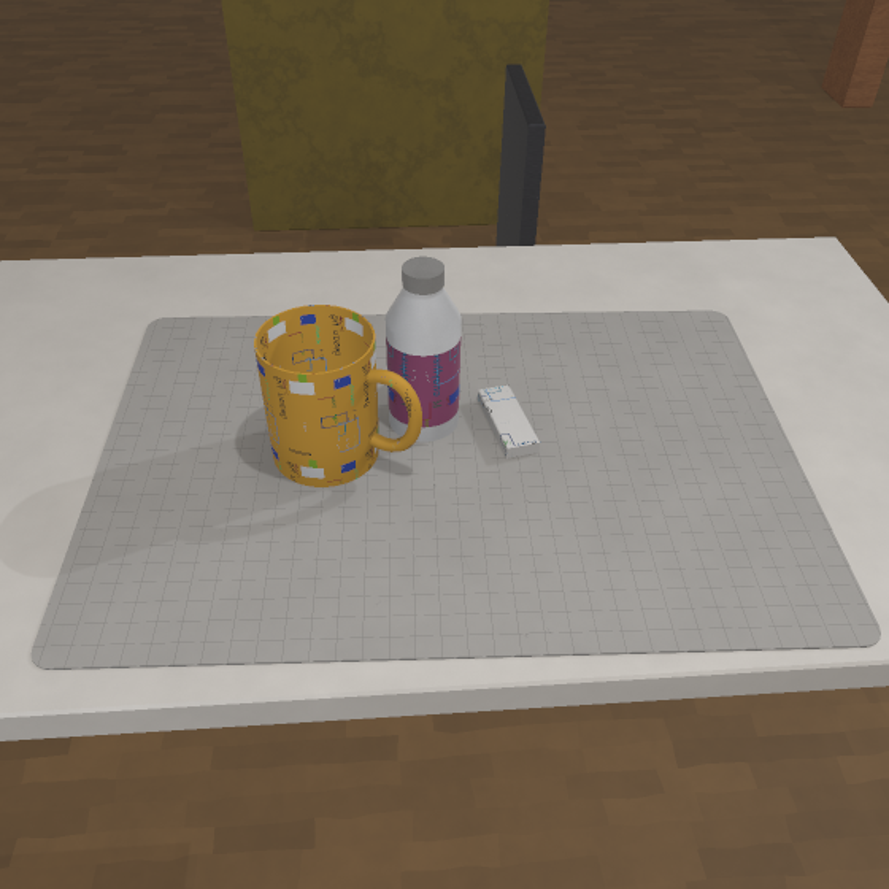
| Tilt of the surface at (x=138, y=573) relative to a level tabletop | 0° |
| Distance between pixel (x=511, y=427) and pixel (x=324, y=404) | 16.0 centimetres |
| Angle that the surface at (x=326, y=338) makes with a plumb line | 0° |
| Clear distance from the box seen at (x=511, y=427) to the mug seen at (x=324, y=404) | 7.4 centimetres |
